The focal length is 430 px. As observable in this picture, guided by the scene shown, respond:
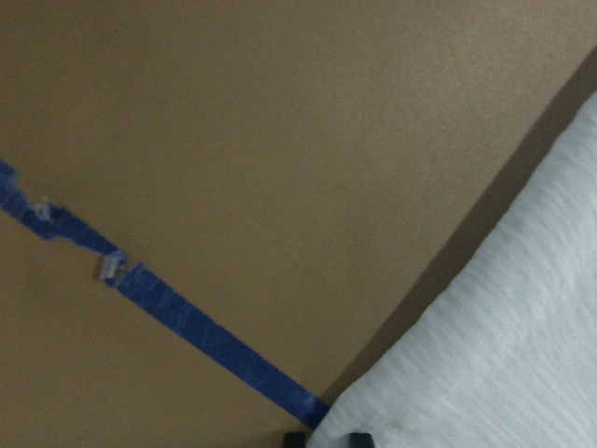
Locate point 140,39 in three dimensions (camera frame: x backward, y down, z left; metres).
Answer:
(-0.115, -0.050, 0.042)

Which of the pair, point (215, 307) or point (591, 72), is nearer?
point (215, 307)

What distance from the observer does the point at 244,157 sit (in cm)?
13.0

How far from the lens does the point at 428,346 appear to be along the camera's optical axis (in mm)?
155

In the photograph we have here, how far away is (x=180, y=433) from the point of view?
0.460 ft

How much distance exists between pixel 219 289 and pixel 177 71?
0.214 ft

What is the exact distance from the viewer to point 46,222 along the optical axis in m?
0.117

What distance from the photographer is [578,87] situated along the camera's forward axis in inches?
6.43

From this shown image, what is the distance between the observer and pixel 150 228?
12.6 centimetres

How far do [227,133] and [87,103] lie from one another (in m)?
0.038

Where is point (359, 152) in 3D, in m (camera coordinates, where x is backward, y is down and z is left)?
(-0.141, -0.024, -0.020)

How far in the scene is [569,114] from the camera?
16.5cm

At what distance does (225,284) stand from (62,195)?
52 millimetres

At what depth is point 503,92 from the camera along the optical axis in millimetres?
154

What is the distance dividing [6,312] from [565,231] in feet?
0.596

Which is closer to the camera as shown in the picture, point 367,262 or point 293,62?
point 293,62

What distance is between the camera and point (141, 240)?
4.96 inches

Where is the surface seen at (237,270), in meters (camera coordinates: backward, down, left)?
(-0.137, 0.014, 0.019)

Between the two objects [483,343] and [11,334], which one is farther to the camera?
[483,343]

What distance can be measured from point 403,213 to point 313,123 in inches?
1.76

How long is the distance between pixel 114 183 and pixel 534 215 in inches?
5.54
